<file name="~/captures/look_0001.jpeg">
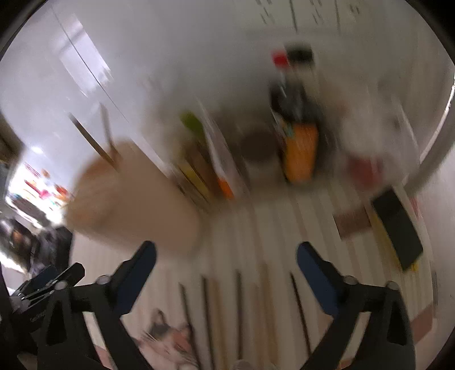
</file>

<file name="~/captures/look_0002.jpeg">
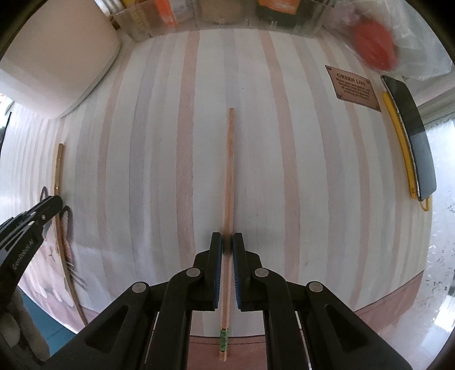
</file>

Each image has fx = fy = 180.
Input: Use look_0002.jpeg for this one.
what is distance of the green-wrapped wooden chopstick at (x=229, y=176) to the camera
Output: It's roughly 4.9 inches from the lens.
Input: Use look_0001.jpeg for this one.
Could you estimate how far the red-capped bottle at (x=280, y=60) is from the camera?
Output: 6.8 inches, roughly.
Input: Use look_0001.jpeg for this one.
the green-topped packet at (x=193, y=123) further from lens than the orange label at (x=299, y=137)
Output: yes
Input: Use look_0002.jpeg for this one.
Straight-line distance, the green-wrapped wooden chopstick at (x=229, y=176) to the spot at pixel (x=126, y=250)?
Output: The distance is about 4.1 inches.
